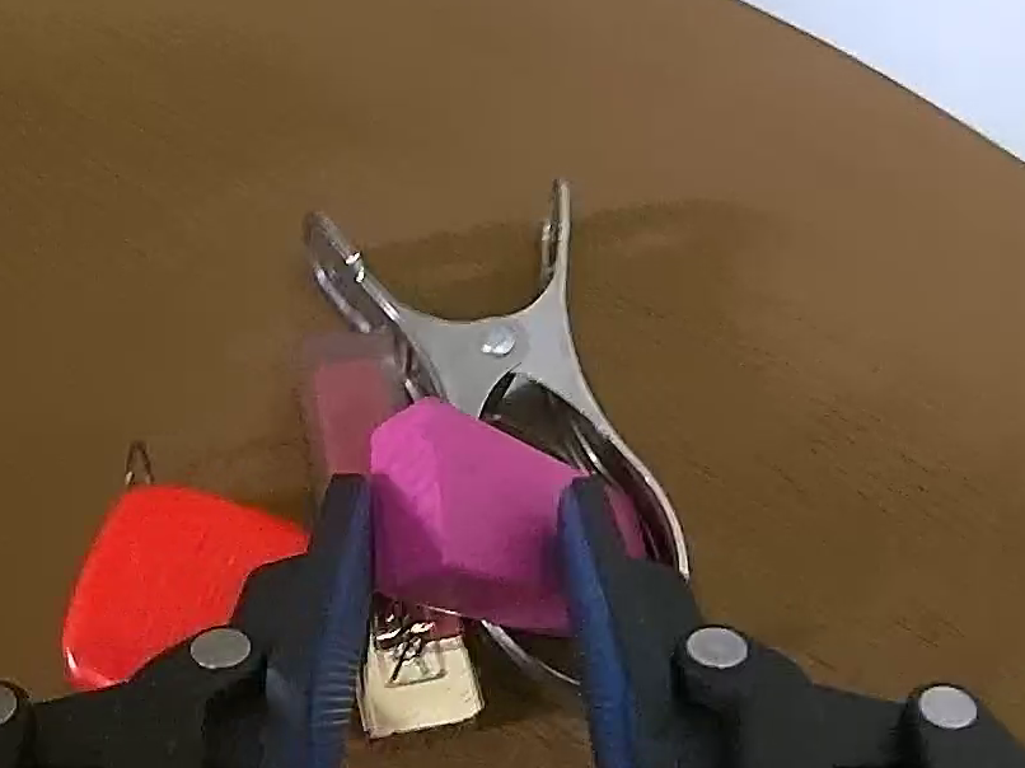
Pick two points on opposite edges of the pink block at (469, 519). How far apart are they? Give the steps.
Real size ≈ 3.0 cm
Edges: (464, 615), (476, 419)
Size in pixels = √((476 − 464)² + (615 − 419)²) = 196 px
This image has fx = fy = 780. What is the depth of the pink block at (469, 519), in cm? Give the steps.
Depth = focal length × real size / size in pixels = 780 × 3.0 / 196 = 11.9 cm
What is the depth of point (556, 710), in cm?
15.3
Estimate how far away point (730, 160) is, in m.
0.27
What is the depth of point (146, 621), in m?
0.12
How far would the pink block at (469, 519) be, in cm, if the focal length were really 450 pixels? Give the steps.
Depth = focal length × real size / size in pixels = 450 × 3.0 / 196 = 6.9 cm
